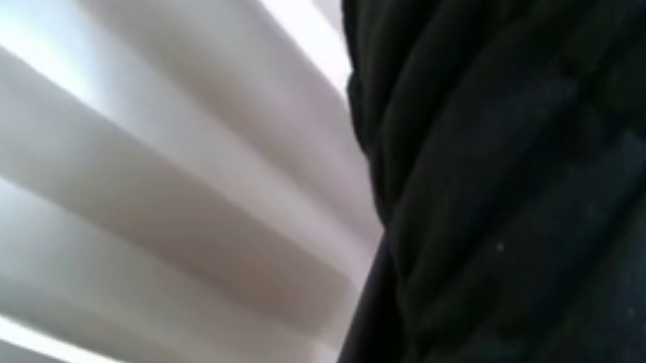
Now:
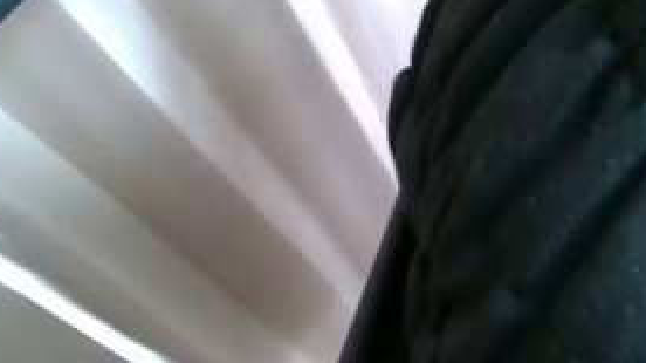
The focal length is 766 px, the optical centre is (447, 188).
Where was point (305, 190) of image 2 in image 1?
[292, 175]
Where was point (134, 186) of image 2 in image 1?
[106, 202]
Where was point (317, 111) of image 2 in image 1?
[290, 89]
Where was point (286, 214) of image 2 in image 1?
[277, 203]
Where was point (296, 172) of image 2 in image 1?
[279, 157]
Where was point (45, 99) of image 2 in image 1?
out of view
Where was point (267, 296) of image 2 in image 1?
[272, 290]
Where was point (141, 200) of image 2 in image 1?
[117, 216]
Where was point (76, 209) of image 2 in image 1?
[46, 238]
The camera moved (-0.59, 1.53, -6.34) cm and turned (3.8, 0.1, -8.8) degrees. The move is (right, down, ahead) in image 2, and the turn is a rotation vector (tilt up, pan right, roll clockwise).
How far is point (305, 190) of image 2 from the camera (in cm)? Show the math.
In image 1: (292, 175)
Lens distortion: small
Without the rotation = (292, 175) rotated by (-3.8, -0.1, 8.8) degrees = (291, 202)
Shift in x = 291 - 305 = -14 px
Pixels from centre = 291 - 447 = -156 px
Depth = (focal length * move right - pixels from centre * move ahead) / shift = (766 * (-0.59) - (-156) * (-6.34)) / (-14) = (-451.94 - 989.04) / (-14) = -1440.98 / (-14) = 102.9 cm
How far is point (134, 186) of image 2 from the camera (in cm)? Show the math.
In image 1: (106, 202)
Lens distortion: small
Without the rotation = (106, 202) rotated by (-3.8, -0.1, 8.8) degrees = (102, 200)
Shift in x = 102 - 134 = -32 px
Pixels from centre = 102 - 447 = -345 px
Depth = (focal length * move right - pixels from centre * move ahead) / shift = (766 * (-0.59) - (-345) * (-6.34)) / (-32) = (-451.94 - 2187.3) / (-32) = -2639.24 / (-32) = 82.5 cm
